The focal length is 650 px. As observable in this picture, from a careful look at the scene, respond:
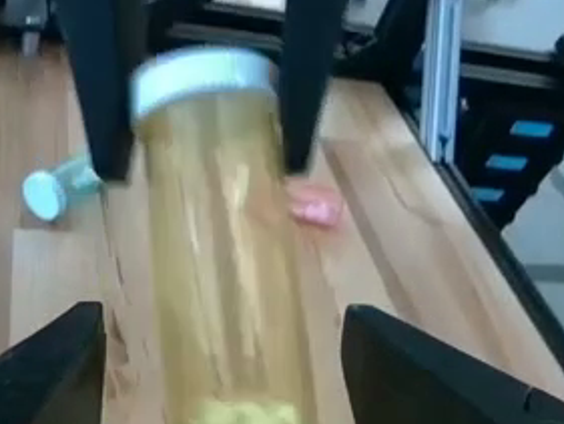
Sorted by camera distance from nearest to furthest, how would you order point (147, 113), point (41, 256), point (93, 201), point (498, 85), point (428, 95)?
1. point (147, 113)
2. point (41, 256)
3. point (93, 201)
4. point (428, 95)
5. point (498, 85)

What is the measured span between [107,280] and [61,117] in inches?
5.47

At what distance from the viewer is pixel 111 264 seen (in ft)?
1.115

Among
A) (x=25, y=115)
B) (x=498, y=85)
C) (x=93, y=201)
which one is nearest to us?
(x=93, y=201)

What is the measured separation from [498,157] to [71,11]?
2.031 feet

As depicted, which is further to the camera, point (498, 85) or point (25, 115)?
point (498, 85)

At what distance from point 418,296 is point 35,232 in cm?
22.7

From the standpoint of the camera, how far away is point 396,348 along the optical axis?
0.297 feet

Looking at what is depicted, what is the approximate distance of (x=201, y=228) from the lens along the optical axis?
10.2cm

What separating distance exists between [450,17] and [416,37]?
37 millimetres

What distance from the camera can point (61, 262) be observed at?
328mm

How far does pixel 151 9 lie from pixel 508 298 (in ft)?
1.044

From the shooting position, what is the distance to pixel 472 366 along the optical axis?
0.086 meters

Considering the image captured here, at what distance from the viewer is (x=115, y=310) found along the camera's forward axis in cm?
31.9

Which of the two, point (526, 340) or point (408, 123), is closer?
point (526, 340)

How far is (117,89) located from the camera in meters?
0.113

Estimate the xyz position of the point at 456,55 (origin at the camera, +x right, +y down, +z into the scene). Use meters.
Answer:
(0.132, -0.122, 0.536)

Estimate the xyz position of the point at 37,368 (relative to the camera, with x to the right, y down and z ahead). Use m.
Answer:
(-0.029, 0.019, 0.074)

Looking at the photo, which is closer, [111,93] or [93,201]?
[111,93]

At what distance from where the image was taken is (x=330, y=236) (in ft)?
1.373

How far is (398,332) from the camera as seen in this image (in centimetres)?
9.7

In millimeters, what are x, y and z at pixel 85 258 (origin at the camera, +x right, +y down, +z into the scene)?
(-105, 25, 336)

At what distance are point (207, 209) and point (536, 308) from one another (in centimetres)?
37.4
